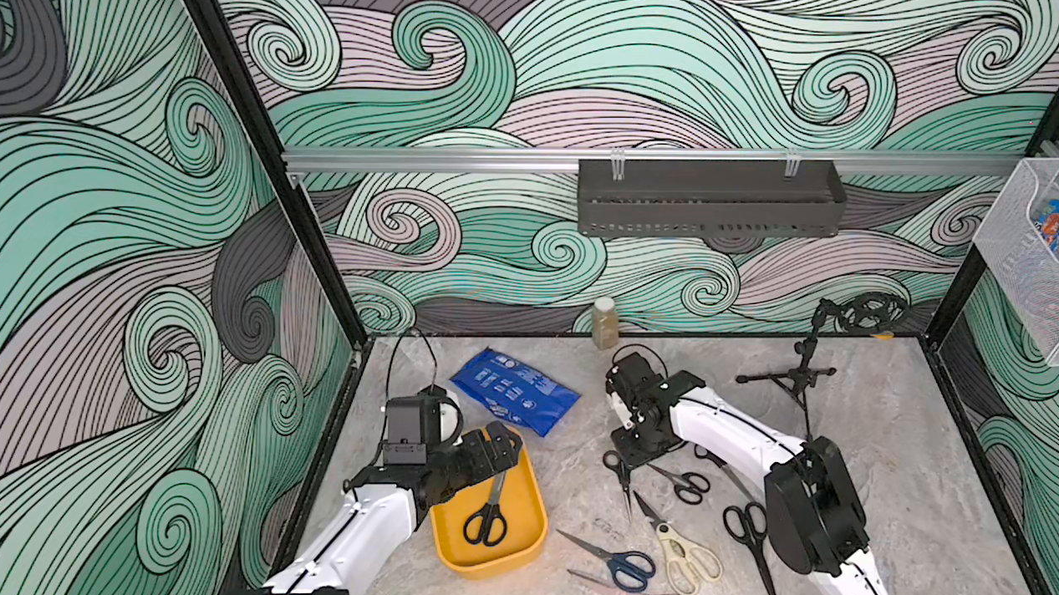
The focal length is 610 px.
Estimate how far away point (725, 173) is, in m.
0.970
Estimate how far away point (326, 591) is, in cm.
45.9
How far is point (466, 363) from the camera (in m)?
1.174
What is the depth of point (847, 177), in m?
1.017
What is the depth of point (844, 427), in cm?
109.1
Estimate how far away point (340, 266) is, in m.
1.164
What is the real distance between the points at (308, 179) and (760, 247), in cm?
79.4
